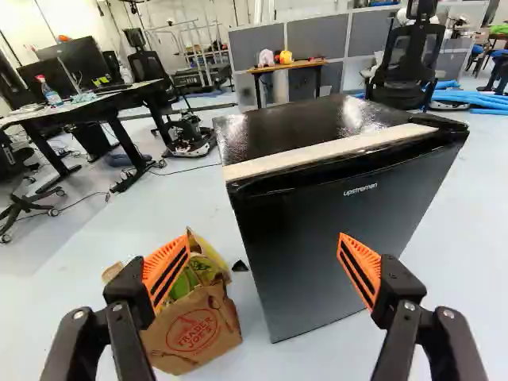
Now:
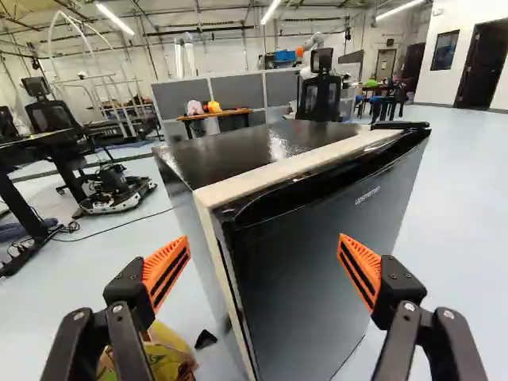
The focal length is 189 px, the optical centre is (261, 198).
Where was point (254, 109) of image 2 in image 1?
[330, 59]
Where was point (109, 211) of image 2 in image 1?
[187, 155]
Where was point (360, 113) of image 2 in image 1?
[478, 70]
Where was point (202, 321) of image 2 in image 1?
[239, 252]
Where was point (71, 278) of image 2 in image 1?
[159, 201]
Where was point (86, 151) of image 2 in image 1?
[172, 99]
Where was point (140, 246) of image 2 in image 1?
[205, 188]
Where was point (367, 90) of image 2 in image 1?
[496, 38]
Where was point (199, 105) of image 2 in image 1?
[271, 56]
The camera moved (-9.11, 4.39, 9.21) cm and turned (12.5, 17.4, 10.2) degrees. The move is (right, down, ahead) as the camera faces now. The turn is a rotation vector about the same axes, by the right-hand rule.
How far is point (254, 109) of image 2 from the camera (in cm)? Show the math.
Same point in image 1: (330, 59)
Lens distortion: small
Corrected for the turn = (330, 59) rotated by (-12.5, -17.4, -10.2) degrees = (248, 115)
Shift in x = 248 - 254 = -6 px, too small to triangulate
Estimated depth: about 293.5 cm
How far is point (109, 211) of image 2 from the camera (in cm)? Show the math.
Same point in image 1: (187, 155)
Lens distortion: small
Corrected for the turn = (187, 155) rotated by (-12.5, -17.4, -10.2) degrees = (108, 215)
Shift in y = 215 - 211 = 4 px, too small to triangulate
Estimated depth: about 173.0 cm
